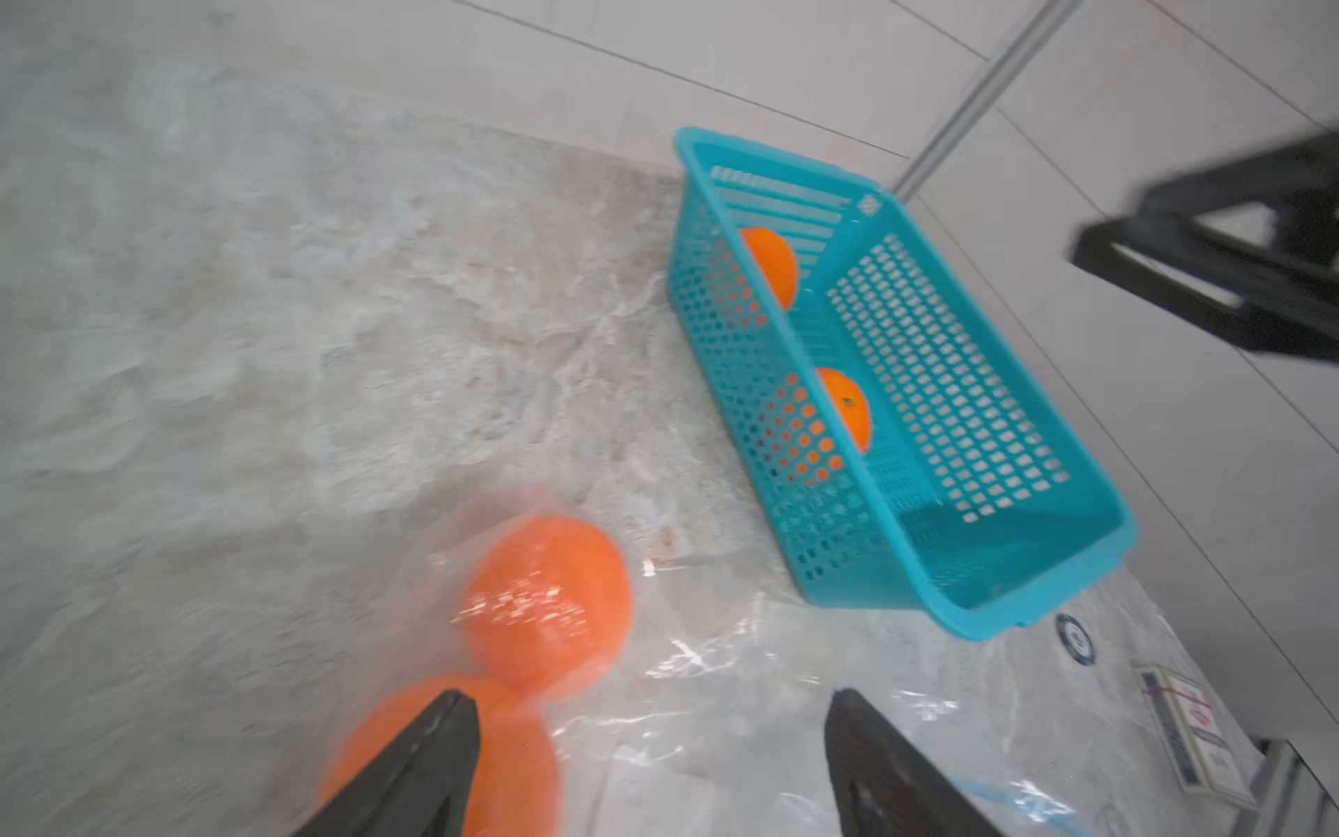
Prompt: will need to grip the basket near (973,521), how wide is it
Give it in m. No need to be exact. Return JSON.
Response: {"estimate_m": 0.31}

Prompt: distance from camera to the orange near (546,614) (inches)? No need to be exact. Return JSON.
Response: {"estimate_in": 8}

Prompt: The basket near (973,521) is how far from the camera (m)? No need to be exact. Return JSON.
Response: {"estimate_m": 0.40}

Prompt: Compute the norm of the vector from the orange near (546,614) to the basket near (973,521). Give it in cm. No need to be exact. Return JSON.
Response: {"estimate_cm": 38}

